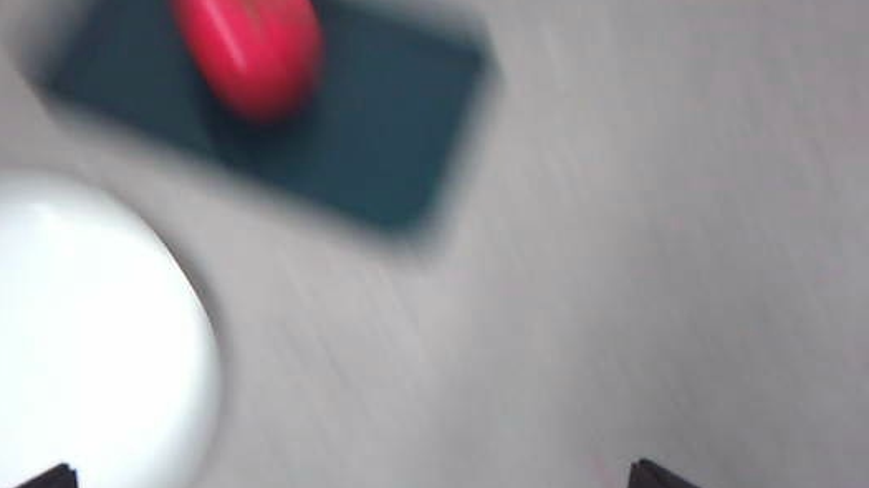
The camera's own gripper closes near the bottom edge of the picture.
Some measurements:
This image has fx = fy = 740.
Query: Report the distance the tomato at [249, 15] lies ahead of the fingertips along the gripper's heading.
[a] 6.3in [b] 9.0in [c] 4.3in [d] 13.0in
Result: [d]
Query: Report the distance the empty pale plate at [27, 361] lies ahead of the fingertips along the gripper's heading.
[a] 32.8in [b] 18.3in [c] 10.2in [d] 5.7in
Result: [c]
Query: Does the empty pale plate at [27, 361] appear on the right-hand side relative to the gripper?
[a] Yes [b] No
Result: [b]
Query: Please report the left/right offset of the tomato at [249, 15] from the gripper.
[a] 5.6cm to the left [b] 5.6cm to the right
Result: [a]
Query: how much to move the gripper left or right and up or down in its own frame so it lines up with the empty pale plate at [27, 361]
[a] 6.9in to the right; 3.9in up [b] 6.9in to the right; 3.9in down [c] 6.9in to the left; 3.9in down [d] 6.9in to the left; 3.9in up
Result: [c]
